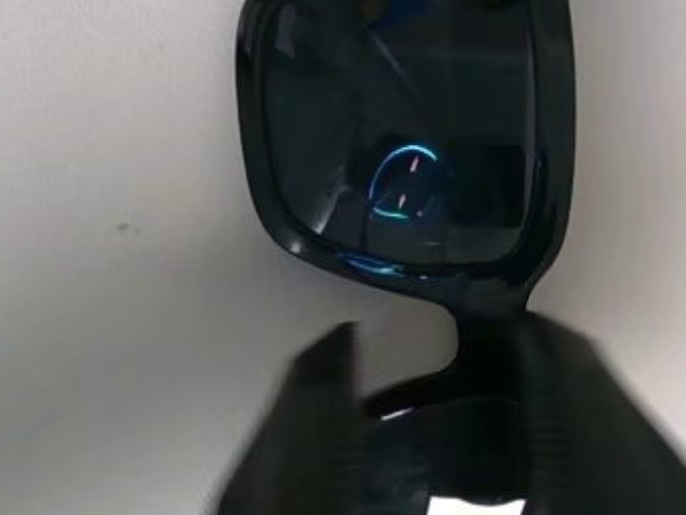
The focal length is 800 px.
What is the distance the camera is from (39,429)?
0.137 meters

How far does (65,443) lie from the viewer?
0.138 meters

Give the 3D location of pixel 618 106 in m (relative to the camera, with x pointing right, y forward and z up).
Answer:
(0.055, 0.158, 0.030)

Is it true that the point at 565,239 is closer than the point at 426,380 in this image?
No

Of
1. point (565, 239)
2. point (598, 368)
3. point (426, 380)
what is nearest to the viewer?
point (598, 368)

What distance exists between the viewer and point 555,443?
0.315ft

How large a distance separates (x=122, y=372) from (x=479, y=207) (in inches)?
2.68

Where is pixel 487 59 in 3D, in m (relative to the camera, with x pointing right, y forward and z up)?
(0.023, 0.125, 0.031)

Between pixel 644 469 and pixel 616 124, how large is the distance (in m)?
0.088

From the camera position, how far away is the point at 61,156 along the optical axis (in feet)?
0.445

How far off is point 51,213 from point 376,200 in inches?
2.15

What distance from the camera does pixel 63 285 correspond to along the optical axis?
13.7 cm

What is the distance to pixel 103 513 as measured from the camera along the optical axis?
14.0cm

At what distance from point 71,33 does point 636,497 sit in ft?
0.367

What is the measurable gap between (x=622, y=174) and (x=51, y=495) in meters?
0.124

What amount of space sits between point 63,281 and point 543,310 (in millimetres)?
90

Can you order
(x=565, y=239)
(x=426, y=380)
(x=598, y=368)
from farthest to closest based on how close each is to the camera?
(x=565, y=239)
(x=426, y=380)
(x=598, y=368)

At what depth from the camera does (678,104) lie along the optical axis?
6.35 inches

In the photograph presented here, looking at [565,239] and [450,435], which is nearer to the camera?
[450,435]

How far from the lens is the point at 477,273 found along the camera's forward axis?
13.0 centimetres

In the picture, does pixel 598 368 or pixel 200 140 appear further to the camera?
pixel 200 140

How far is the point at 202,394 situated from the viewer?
0.469ft

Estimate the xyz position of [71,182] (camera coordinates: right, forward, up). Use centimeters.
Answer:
(-4.5, 13.6, 1.2)
